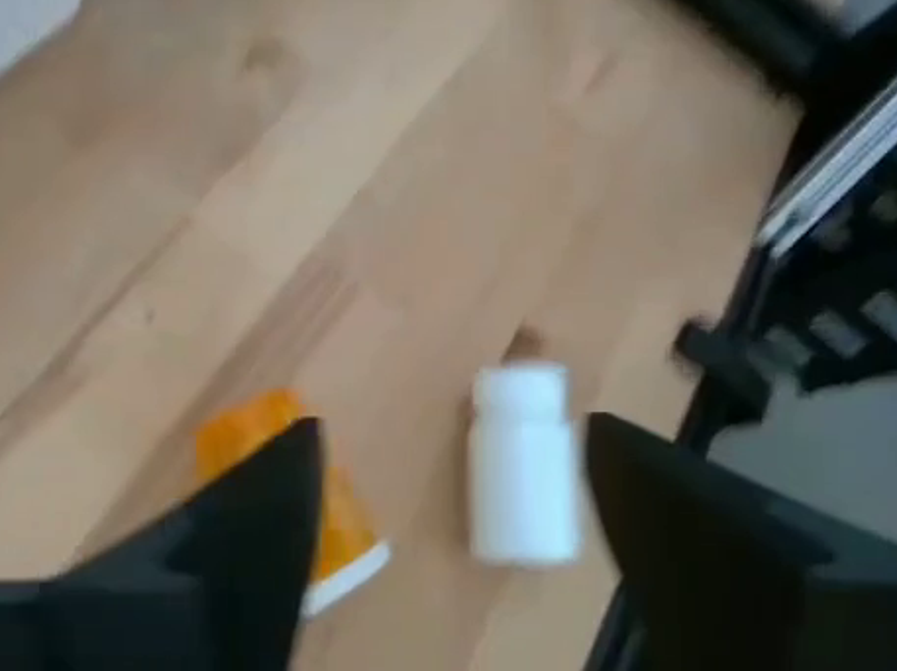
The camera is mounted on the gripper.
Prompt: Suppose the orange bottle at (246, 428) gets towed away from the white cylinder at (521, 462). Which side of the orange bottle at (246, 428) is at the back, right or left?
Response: Right.

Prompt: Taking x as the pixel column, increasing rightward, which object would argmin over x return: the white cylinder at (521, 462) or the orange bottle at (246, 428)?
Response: The orange bottle.

